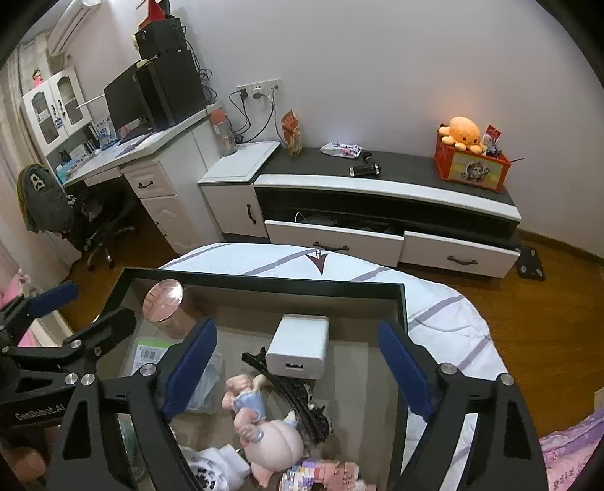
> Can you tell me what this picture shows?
Black robot grippers with blue pads reach over an open box of small items on a striped white cloth, in a room with a desk and a low cabinet along the wall.
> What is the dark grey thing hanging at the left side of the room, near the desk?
A backpack.
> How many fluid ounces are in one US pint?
16 fluid ounces.
> Looking at this photo, what's the depth of pixel (x=264, y=434)? Measure in inches.
From the lens, pixel (x=264, y=434) is about 4.2 inches away.
> which is nearer, pixel (x=101, y=219) or the white charger located at (x=298, y=345)
Between pixel (x=101, y=219) and the white charger located at (x=298, y=345), the one that comes first in depth is the white charger located at (x=298, y=345).
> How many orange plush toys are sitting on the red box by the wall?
There is one orange plush toy on the red box.
